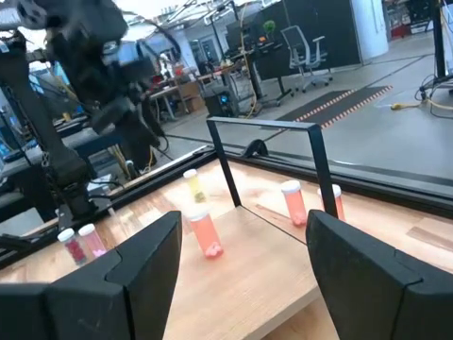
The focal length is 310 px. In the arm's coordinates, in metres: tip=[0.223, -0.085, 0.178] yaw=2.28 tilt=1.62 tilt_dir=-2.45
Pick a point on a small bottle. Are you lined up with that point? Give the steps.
Small bottle: pixel (295, 197)
Where the gripper would land if lowered vertically: below the image
Error right in the image ≈ 0.054 m
Error up in the image ≈ 0.271 m
Image right, in the arm's axes = (cos(yaw), sin(yaw)) = (cos(2.28), sin(2.28)) = (-0.651, 0.759)
Image up, in the arm's axes = (-sin(yaw), cos(yaw)) = (-0.759, -0.651)
Move = error right × image right + error up × image up = 0.054 × (-0.651, 0.759) + 0.271 × (-0.759, -0.651) = (-0.241, -0.135) m
New position = tip + move = (0.223, -0.085) + (-0.241, -0.135) = (-0.018, -0.220) m
Distance to move = √((-0.241)² + (-0.135)²) = 0.276 m
Lined up (within 0.02 m)? 0.276 ≥ 0.02, so no
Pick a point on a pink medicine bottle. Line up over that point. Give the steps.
Pink medicine bottle: pixel (201, 223)
Where the gripper would land if lowered vertically: below the image
Error right in the image ≈ -0.064 m
Error up in the image ≈ 0.222 m
Image right, in the arm's axes = (cos(yaw), sin(yaw)) = (cos(2.28), sin(2.28)) = (-0.651, 0.759)
Image up, in the arm's axes = (-sin(yaw), cos(yaw)) = (-0.759, -0.651)
Move = error right × image right + error up × image up = -0.064 × (-0.651, 0.759) + 0.222 × (-0.759, -0.651) = (-0.127, -0.193) m
New position = tip + move = (0.223, -0.085) + (-0.127, -0.193) = (0.096, -0.278) m
Distance to move = √((-0.127)² + (-0.193)²) = 0.231 m
Lined up to begin with (within 0.02 m)? 0.231 ≥ 0.02, so no
